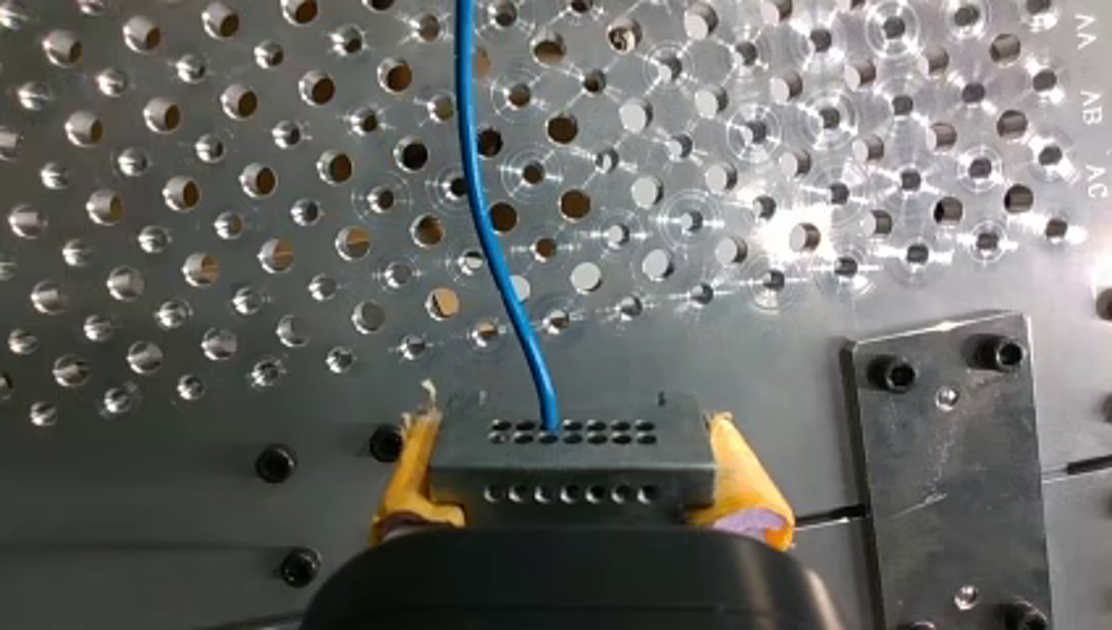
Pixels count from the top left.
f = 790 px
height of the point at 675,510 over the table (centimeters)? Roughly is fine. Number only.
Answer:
11
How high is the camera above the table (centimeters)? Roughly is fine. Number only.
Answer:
21
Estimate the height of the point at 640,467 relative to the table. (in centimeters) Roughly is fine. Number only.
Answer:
11
